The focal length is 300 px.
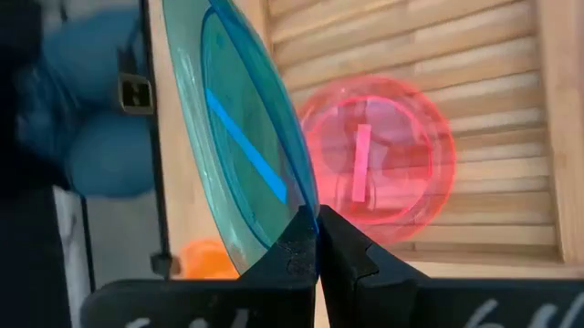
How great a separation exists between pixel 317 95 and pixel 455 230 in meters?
0.178

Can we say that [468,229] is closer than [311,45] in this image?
Yes

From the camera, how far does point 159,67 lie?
1.329 feet

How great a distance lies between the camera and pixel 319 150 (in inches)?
12.05

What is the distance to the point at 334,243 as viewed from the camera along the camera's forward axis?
7.6 centimetres

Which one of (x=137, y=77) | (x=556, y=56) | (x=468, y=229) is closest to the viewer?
(x=556, y=56)

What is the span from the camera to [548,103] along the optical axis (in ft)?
0.715

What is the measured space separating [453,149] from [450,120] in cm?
2.5

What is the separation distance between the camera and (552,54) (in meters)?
0.213

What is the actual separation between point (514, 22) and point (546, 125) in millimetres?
82

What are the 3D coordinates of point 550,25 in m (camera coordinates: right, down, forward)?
(0.188, -0.100, 0.212)

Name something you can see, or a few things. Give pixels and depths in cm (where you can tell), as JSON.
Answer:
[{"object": "pink plate", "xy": [379, 159], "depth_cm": 28.0}, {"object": "blue plate", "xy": [246, 145]}]

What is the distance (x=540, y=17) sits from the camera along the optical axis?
21.6cm

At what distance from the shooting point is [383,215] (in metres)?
0.281

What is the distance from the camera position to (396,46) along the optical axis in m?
0.263

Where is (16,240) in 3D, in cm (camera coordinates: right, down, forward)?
(-70.8, 19.7, 76.4)

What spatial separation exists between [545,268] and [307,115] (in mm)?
234

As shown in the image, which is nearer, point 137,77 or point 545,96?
point 545,96
